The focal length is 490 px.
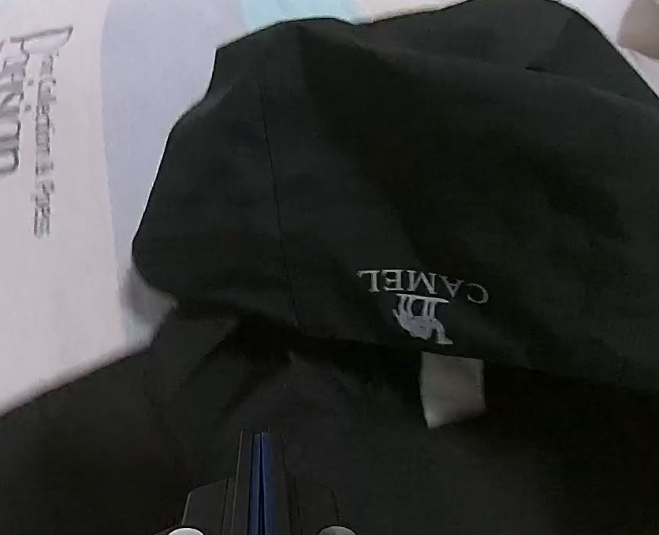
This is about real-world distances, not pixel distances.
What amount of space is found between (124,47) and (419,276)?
0.374m

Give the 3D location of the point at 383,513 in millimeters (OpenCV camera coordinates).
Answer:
(29, 115, 211)

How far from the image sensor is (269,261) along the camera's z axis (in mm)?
201

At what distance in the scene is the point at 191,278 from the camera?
0.218 meters

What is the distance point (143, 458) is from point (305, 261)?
4.43 inches

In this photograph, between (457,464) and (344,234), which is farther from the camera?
(457,464)

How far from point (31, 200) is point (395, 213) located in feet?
0.862

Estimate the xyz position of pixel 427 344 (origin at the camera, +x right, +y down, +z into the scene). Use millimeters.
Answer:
(40, 30, 192)

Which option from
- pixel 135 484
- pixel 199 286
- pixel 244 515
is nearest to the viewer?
pixel 244 515

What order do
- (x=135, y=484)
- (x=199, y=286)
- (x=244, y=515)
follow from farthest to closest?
(x=199, y=286) → (x=135, y=484) → (x=244, y=515)

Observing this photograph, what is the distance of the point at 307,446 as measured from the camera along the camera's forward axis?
0.218 metres

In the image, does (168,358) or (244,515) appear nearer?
(244,515)

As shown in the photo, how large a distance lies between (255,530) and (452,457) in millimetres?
189

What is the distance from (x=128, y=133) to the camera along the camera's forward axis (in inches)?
13.76

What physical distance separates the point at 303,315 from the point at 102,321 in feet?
0.438

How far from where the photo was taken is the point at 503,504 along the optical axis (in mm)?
231

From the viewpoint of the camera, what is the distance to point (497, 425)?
256 millimetres

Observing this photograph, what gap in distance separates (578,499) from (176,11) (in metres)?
0.550

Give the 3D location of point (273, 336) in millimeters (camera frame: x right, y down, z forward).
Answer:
(-28, 34, 242)

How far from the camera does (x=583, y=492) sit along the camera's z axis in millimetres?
243

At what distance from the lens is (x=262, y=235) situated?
0.646 feet

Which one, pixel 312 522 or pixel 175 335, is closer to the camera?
pixel 312 522

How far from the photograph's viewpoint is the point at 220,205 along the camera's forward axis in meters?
0.200
